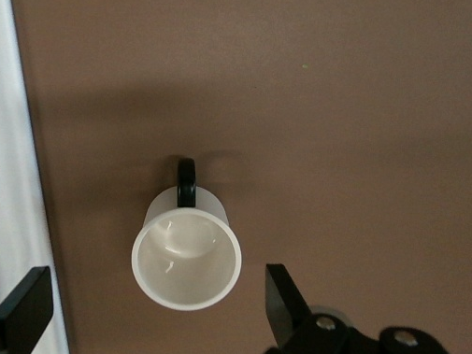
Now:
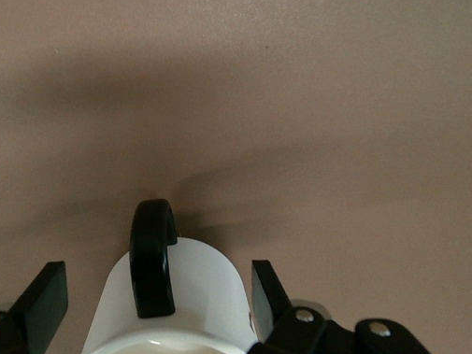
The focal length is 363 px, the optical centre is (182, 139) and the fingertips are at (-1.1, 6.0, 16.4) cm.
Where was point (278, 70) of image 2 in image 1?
[260, 100]
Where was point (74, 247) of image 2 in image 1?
[132, 186]
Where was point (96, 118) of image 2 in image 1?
[157, 115]
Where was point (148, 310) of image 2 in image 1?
[183, 204]
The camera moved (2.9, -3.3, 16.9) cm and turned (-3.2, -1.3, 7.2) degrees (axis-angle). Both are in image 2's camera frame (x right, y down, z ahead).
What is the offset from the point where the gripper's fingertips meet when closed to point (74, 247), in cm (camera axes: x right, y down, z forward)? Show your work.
Match in image 1: (132, 186)
Lens distortion: small
Without the rotation = (132, 186) rotated by (3.2, 1.3, -7.2) degrees = (146, 171)
Shift in y = 171 − 247 = -76 px
Pixels from centre = 171 − 139 = 32 px
Depth = (focal length × move down − pixels from centre × move ahead) ÷ shift = (363 × (-3.3) − 32 × 16.9) ÷ (-76) = (-1197.9 − 540.8) ÷ (-76) = -1738.7 ÷ (-76) = 22.9 cm
Right of the camera = (x − centre x) × depth ÷ focal length = (74 − 182) × 22.9 ÷ 363 = -6.8 cm
Down from the camera = (y − centre y) × depth ÷ focal length = (247 − 139) × 22.9 ÷ 363 = 6.8 cm
From the fingertips = (right, down, depth) − fingertips = (-6.8, 6.8, 22.9) − (-1.1, 6.0, 16.4) = (-5.7, 0.8, 6.5) cm
Between the fingers? no
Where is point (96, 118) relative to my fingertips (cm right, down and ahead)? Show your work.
Match in image 1: (157, 115)
Lens distortion: small
Without the rotation = (157, 115) rotated by (3.2, 1.3, -7.2) degrees = (161, 97)
Shift in x = 161 − 96 = 65 px
Pixels from centre = 161 − 182 = -21 px
Depth = (focal length × move right − pixels from centre × move ahead) ÷ shift = (363 × 2.9 − (-21) × 16.9) ÷ 65 = (1052.7 − (-354.9)) ÷ 65 = 1407.6 ÷ 65 = 21.7 cm
Right of the camera = (x − centre x) × depth ÷ focal length = (96 − 182) × 21.7 ÷ 363 = -5.1 cm
Down from the camera = (y − centre y) × depth ÷ focal length = (118 − 139) × 21.7 ÷ 363 = -1.3 cm
From the fingertips = (right, down, depth) − fingertips = (-5.1, -1.3, 21.7) − (-1.1, 6.0, 16.4) = (-4.0, -7.3, 5.3) cm
Between the fingers? no
